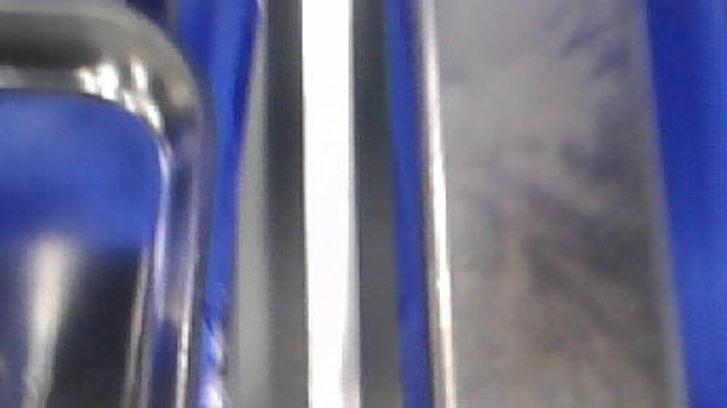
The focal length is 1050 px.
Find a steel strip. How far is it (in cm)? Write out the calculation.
Position in the image: (531, 277)
Edges: (450, 289), (669, 269)
Size in the image = √((669 - 450)² + (289 - 269)²) = 220 px
Physical size ≈ 3.9 cm
Depth = focal length · physical size / size in the image = 1050 · 3.9 / 220 = 18.6 cm
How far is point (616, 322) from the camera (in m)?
0.19
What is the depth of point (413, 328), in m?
0.21
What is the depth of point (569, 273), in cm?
19.3
